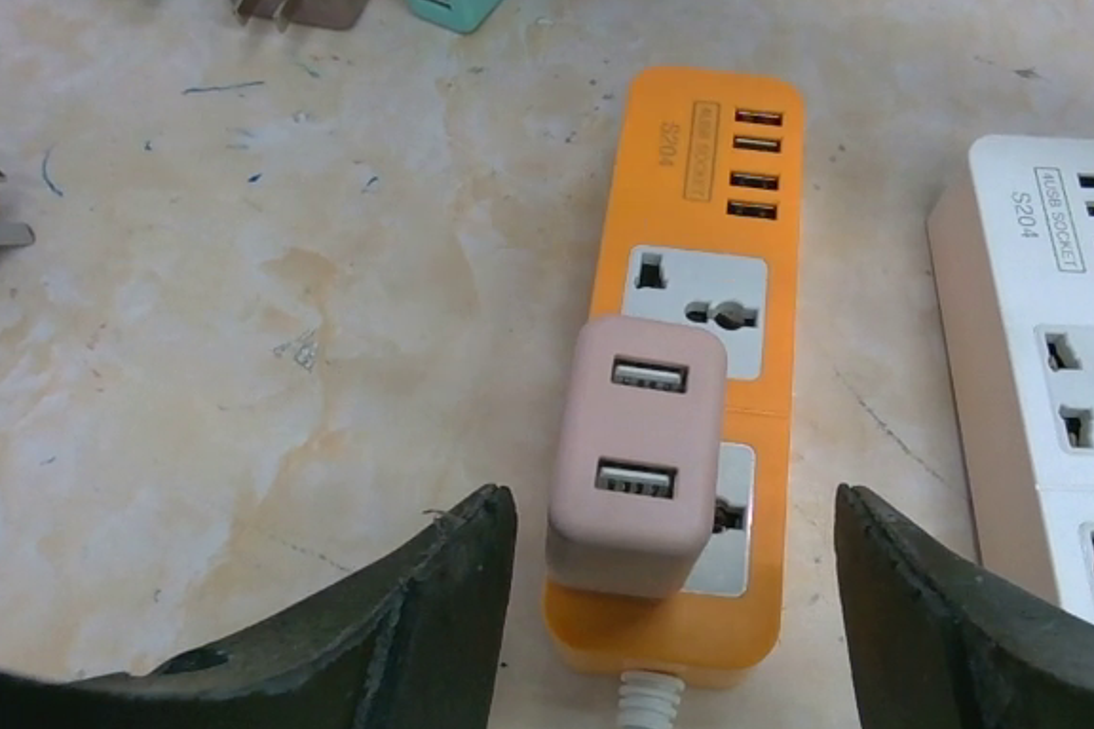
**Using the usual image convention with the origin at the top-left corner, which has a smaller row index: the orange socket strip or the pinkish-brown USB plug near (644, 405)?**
The orange socket strip

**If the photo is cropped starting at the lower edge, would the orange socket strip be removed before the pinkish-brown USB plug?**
No

